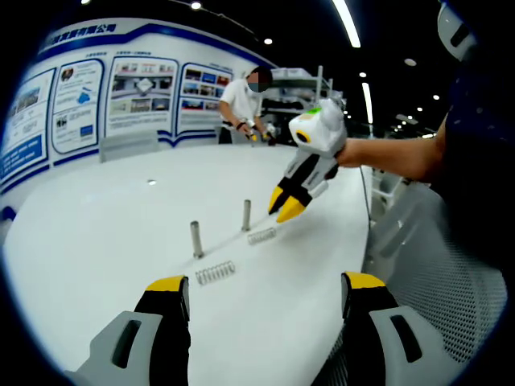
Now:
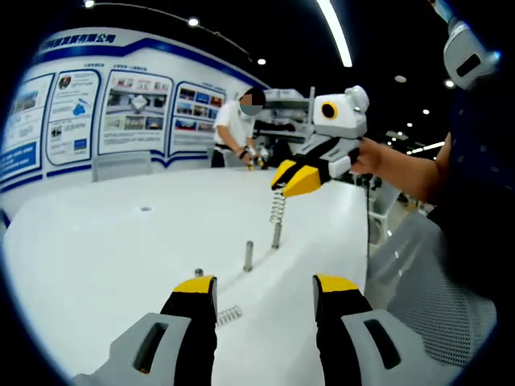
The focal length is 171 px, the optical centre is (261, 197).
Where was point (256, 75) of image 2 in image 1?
[262, 54]
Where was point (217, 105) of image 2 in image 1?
[224, 84]
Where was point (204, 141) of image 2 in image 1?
[212, 119]
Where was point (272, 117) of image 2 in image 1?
[280, 95]
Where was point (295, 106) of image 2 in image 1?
[303, 84]
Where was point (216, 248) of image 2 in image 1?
[217, 212]
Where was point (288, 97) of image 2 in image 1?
[296, 76]
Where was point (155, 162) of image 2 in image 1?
[162, 142]
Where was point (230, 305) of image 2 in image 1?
[224, 260]
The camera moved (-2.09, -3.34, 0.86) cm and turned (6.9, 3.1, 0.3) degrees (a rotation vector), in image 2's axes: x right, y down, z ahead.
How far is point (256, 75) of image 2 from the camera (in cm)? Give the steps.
Same point in image 1: (262, 54)
Lens distortion: too large to triangulate
Estimated depth ≈ 292.2 cm
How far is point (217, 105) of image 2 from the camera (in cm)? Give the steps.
Same point in image 1: (224, 84)
Lens distortion: too large to triangulate
Estimated depth ≈ 249.8 cm
